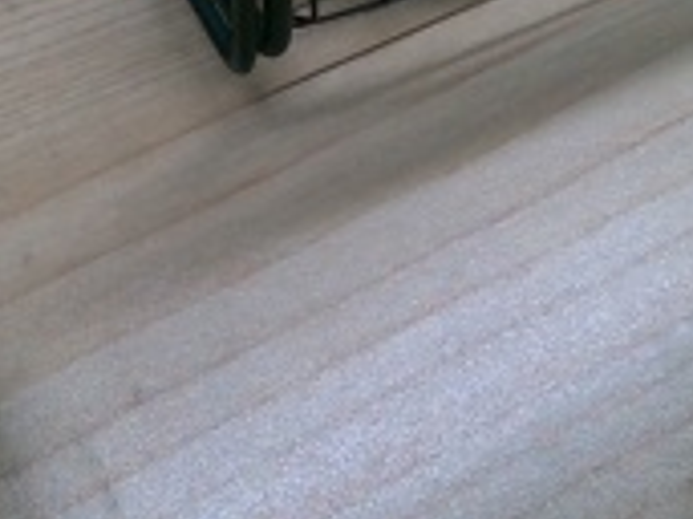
nearest pick (the surface at column 532, row 164, the surface at column 168, row 468): the surface at column 168, row 468
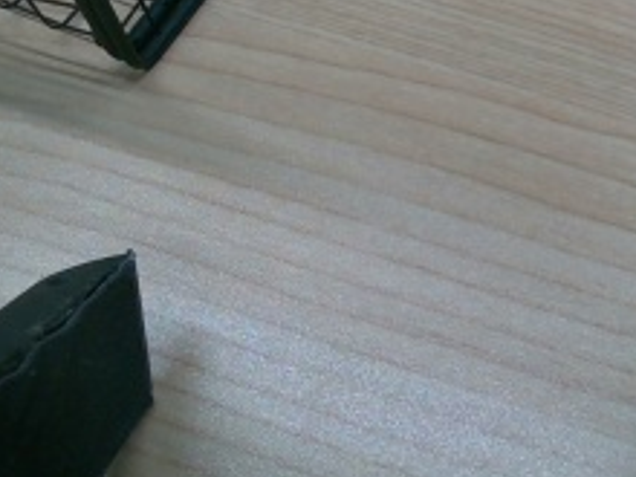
nearest pick (the surface at column 198, row 397, the surface at column 163, row 105): the surface at column 198, row 397
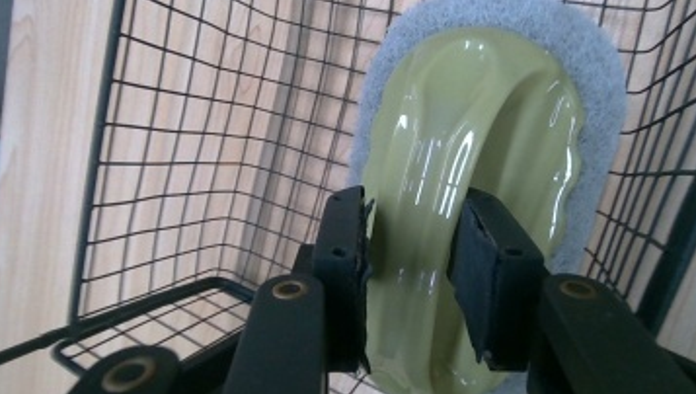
nearest pick (the surface at column 435, row 219, the surface at column 344, row 151): the surface at column 435, row 219
